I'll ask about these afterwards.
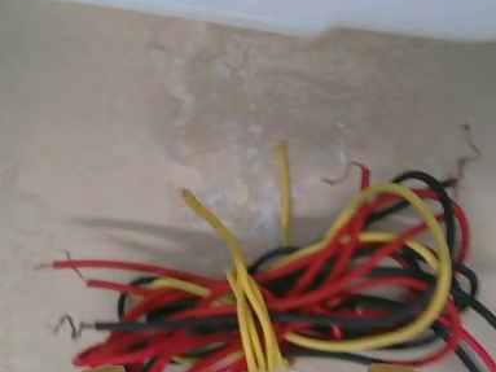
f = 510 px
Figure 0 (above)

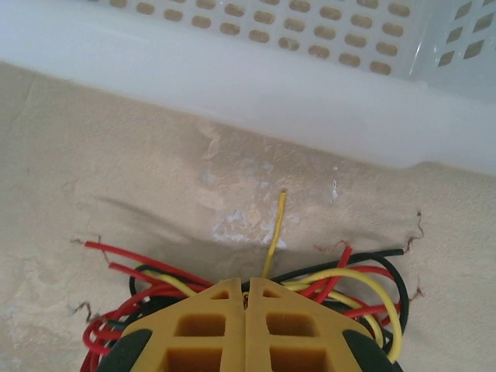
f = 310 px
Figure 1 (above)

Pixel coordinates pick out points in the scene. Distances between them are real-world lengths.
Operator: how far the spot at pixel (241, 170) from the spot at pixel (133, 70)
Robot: 0.11 m.
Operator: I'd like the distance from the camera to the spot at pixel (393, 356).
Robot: 0.14 m.
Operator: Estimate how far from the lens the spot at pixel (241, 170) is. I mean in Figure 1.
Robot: 0.17 m.
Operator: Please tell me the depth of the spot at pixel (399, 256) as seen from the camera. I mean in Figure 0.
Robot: 0.18 m.
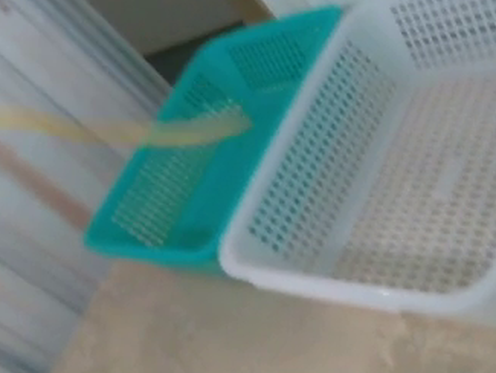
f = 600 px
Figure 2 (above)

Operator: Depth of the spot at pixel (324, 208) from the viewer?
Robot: 0.61 m.
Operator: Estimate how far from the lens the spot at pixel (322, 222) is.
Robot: 0.60 m.
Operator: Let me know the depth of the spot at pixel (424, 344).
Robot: 0.48 m.
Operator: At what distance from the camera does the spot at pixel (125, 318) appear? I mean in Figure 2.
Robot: 0.77 m.
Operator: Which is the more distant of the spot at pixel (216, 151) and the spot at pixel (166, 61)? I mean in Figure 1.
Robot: The spot at pixel (216, 151).
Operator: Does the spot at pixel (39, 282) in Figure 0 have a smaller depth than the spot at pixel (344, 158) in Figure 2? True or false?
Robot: True.
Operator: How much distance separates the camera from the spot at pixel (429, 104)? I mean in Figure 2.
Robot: 0.64 m.
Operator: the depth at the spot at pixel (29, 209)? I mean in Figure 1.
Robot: 0.18 m.
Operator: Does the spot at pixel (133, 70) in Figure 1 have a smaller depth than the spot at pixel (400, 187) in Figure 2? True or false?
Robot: True.
